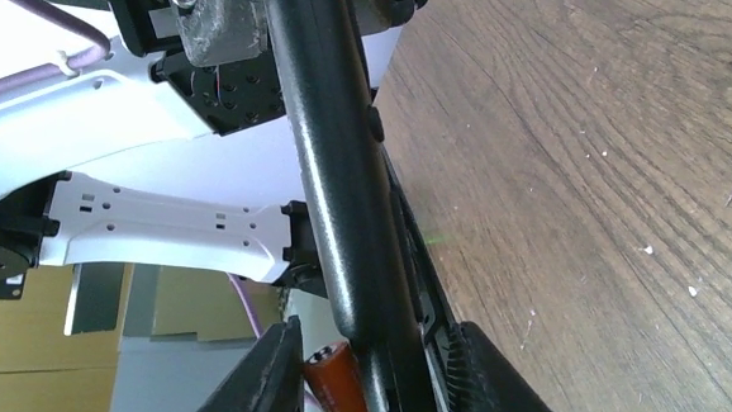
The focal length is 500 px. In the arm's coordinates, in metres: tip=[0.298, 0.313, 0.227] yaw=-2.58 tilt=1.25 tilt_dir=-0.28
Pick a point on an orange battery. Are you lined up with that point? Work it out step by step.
Orange battery: pixel (331, 372)
Where the gripper would land if lowered straight down: (394, 350)
Offset right in the picture ≈ 0.003 m
Offset up in the picture ≈ -0.003 m
Picture right, in the arm's axes = (cos(yaw), sin(yaw)) = (cos(-2.58), sin(-2.58)) = (-0.846, -0.533)
Picture up, in the arm's axes = (-sin(yaw), cos(yaw)) = (0.533, -0.846)
Move = offset right × picture right + offset up × picture up = 0.003 × (-0.846, -0.533) + (-0.003) × (0.533, -0.846) = (-0.004, 0.001) m
Goal = tip + move = (0.298, 0.313) + (-0.004, 0.001) = (0.294, 0.314) m
Length of the move = √((-0.004)² + 0.001²) = 0.004 m
Lined up (within 0.02 m)? 0.004 < 0.02, so yes
